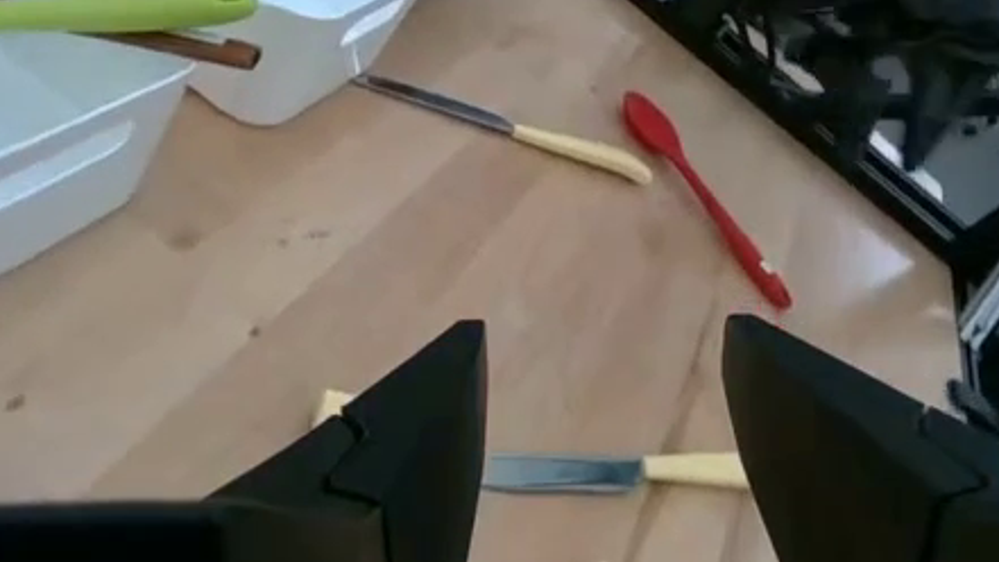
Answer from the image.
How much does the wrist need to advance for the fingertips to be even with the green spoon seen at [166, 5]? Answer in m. 0.16
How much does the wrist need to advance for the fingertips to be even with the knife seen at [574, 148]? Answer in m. 0.38
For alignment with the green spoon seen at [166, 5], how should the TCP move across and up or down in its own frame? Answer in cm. left 14 / up 4
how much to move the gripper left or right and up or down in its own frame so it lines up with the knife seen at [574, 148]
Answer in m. right 0.02 / down 0.07
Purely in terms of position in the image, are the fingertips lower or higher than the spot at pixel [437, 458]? higher
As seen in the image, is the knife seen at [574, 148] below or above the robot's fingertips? above
